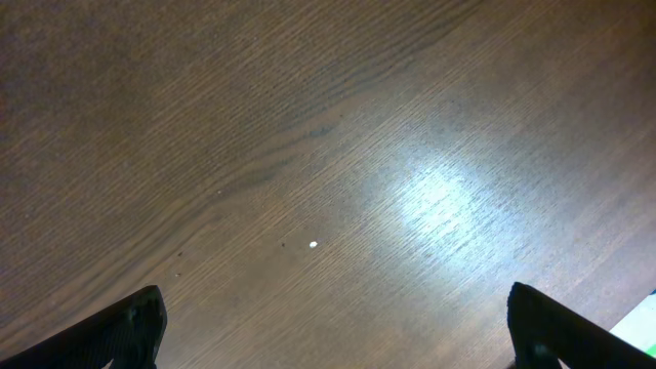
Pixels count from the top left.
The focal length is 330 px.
closer to camera: the point at <610, 21> or the point at <112, 197>? The point at <112, 197> is the nearer one.
How far off is the point at <283, 49> from whoever took this picture? 209 mm or so.
Is the point at <103, 299> further back in the scene than the point at <451, 303>? no
please estimate depth for the point at <483, 71> It's roughly 250 mm from the lens.
